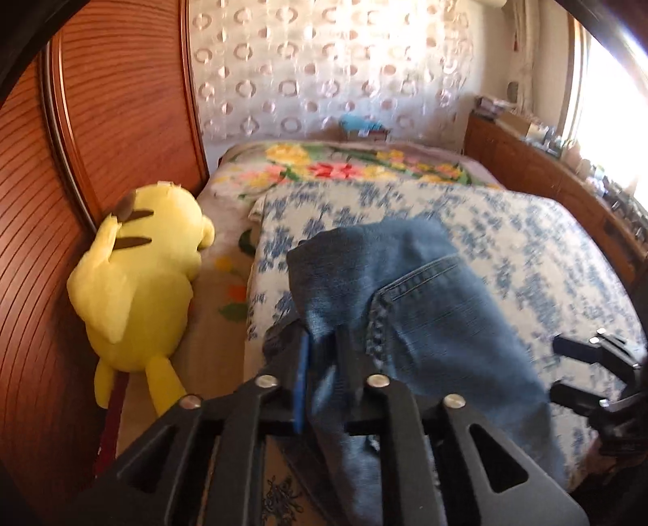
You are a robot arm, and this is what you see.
<question>What is the Euclidean distance between the jeans at (425,291) and the surface at (260,340)? [meters]</question>
<answer>0.124 metres</answer>
<question>Please tell me the depth of the jeans at (425,291) as seen from the camera. [meters]</question>
<answer>0.127 metres</answer>
<question>Identify the one closer to the camera: the surface at (260,340) or the surface at (227,410).</question>
<answer>the surface at (227,410)</answer>
<question>How far is the surface at (294,129) from me, looking through this camera? [meters]</question>
<answer>1.732 metres</answer>
<question>Is the surface at (201,113) more than 0.8 metres from where the picture was taken? (yes/no)</question>
<answer>yes</answer>
<question>Along the viewing direction, how far away is the surface at (245,205)? [meters]</question>
<answer>0.680 metres</answer>
